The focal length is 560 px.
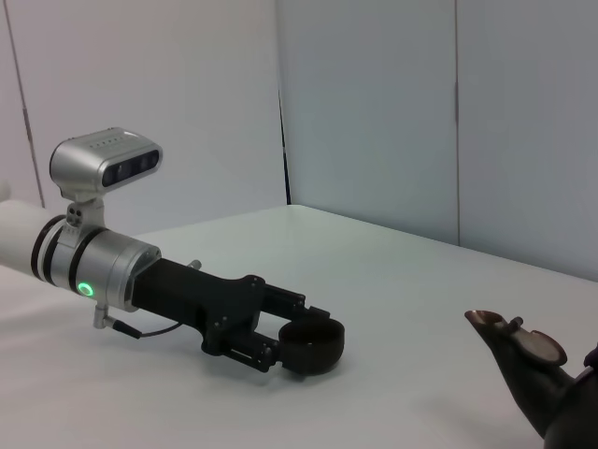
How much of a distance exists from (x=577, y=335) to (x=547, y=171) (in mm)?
198

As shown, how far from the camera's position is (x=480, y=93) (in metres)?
0.639

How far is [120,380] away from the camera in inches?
17.29

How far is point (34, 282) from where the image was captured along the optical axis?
0.689m

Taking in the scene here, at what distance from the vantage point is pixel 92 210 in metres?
0.439

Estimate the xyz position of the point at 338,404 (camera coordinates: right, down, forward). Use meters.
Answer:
(0.023, 0.122, 0.386)

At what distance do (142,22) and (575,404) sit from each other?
76.1 cm

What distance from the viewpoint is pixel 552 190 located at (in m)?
0.594

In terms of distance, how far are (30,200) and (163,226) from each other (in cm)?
19.3

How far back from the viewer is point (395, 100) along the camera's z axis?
0.751 m

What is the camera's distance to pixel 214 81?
0.891 meters

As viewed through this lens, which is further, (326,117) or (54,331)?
(326,117)

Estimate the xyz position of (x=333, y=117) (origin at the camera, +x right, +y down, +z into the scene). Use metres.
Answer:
(0.043, -0.166, 0.868)

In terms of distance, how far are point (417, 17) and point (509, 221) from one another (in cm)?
26.8

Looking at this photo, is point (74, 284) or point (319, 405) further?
point (74, 284)

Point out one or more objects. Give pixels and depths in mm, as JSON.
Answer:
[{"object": "teacup", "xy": [310, 346], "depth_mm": 412}]

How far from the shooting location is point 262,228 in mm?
869

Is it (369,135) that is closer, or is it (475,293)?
(475,293)
